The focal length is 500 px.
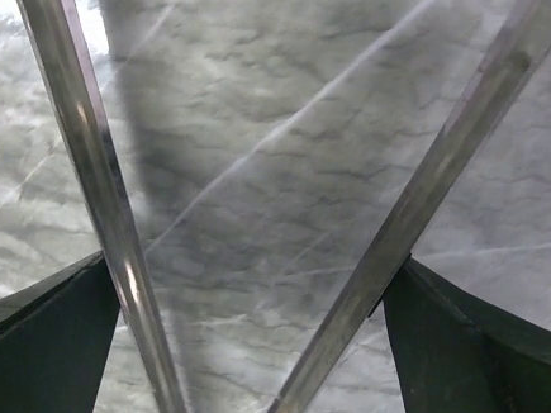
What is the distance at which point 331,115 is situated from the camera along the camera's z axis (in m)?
0.129

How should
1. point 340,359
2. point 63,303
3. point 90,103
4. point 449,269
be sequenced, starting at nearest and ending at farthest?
point 63,303 < point 90,103 < point 449,269 < point 340,359

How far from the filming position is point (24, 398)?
92 millimetres

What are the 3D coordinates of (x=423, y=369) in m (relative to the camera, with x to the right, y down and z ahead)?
(0.032, 0.035, 0.109)

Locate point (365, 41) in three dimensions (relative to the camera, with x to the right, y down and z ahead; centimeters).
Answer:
(2.2, -4.0, 12.0)

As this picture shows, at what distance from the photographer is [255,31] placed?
119mm

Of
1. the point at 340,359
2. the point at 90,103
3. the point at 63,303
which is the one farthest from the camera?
the point at 340,359

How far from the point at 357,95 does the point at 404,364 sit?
0.224 feet

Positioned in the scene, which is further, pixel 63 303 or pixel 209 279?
pixel 209 279

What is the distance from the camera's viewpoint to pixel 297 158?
136mm

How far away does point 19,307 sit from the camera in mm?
97

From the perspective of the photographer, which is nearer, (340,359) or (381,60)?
(381,60)

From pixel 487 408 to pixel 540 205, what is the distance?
0.081 metres

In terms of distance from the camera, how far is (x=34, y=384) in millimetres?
95

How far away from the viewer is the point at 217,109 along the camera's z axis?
0.130 meters

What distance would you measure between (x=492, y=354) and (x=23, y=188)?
0.130 metres

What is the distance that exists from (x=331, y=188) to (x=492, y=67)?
0.051 meters

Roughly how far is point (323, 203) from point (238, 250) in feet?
0.099

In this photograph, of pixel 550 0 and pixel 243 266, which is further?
pixel 243 266

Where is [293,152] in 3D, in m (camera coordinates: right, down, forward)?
(0.005, -0.015, 0.135)

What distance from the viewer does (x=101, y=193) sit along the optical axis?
142 millimetres

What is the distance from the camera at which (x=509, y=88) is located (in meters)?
0.123

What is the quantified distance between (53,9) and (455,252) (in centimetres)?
12.7
